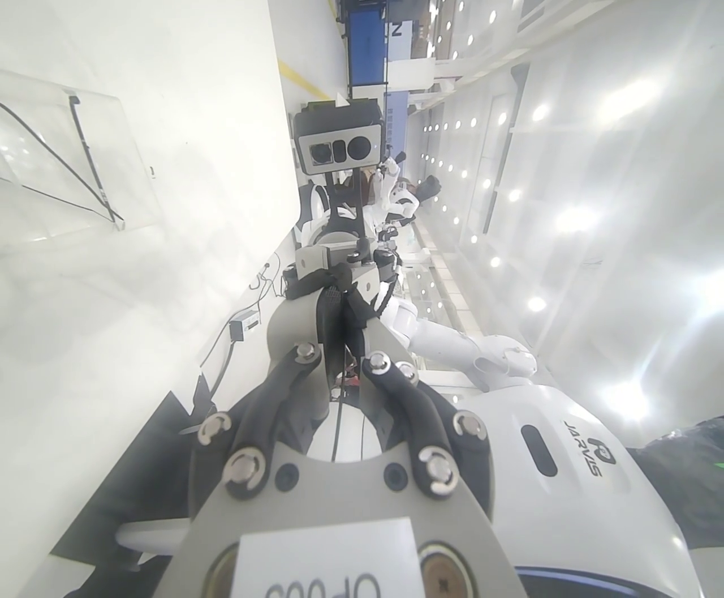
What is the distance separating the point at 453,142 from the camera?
249.46 inches

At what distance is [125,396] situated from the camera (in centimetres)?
24.4

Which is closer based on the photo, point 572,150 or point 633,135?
point 633,135

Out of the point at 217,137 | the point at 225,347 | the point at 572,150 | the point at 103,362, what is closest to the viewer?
the point at 103,362

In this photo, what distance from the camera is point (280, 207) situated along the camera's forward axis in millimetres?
639

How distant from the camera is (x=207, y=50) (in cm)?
35.8

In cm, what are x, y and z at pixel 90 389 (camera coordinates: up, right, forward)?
(-7.8, -21.8, 21.4)

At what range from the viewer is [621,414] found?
3260mm

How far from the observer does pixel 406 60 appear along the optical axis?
5.28m

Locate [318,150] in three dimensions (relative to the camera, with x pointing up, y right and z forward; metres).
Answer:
(0.110, -0.023, 0.189)

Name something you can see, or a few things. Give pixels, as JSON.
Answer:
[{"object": "thin black zip tie", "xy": [337, 436]}]

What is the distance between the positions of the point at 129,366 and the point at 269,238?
0.38m

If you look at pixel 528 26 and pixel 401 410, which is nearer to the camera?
pixel 401 410

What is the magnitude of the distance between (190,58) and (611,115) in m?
5.18

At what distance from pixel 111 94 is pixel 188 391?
74.4 cm

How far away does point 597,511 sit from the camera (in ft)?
1.01

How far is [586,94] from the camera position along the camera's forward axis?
362.3cm

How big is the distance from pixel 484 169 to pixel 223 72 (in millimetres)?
6770
